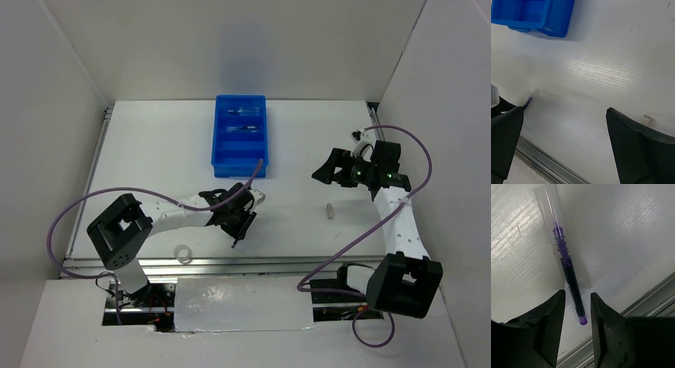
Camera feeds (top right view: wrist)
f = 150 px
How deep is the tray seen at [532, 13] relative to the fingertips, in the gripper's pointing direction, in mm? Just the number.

352

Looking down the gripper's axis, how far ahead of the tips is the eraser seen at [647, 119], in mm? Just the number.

46

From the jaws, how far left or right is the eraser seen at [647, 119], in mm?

138 right

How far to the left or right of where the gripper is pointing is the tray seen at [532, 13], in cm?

10.2 left

